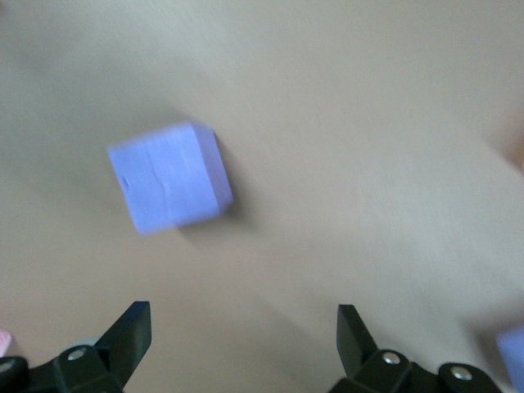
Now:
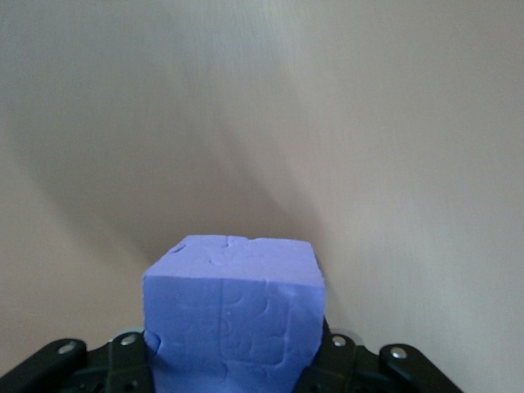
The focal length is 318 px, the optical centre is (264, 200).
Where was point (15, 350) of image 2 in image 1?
[60, 324]
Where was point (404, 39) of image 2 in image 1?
[224, 34]
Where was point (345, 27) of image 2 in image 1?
[187, 39]
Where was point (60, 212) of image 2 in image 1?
[56, 220]
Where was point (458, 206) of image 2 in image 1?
[299, 124]
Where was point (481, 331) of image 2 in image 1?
[344, 198]
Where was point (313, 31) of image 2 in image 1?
[168, 49]
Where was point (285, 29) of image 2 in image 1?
[151, 53]
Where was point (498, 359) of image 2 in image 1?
[361, 211]
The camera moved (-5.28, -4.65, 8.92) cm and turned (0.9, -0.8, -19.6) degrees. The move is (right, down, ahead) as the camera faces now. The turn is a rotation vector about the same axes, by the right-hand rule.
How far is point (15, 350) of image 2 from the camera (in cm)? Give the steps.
In image 1: (60, 324)
Lens distortion: small
Corrected for the turn = (60, 324) rotated by (-0.9, 0.8, 19.6) degrees = (35, 254)
Shift in y = 254 - 350 = -96 px
Pixels from centre = 254 - 200 = 54 px
Depth = (focal length · move down - pixels from centre · move ahead) / shift = (318 · (-4.65) - 54 · 8.92) / (-96) = (-1478.7 - 481.68) / (-96) = -1960.38 / (-96) = 20.4 cm
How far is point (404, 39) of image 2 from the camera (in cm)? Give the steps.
In image 1: (224, 34)
Lens distortion: small
Corrected for the turn = (224, 34) rotated by (-0.9, 0.8, 19.6) degrees = (285, 37)
Shift in x = 285 - 404 = -119 px
Pixels from centre = 285 - 264 = 21 px
Depth = (focal length · move right - pixels from centre · move ahead) / shift = (318 · (-5.28) - 21 · 8.92) / (-119) = (-1679.04 - 187.32) / (-119) = -1866.36 / (-119) = 15.7 cm
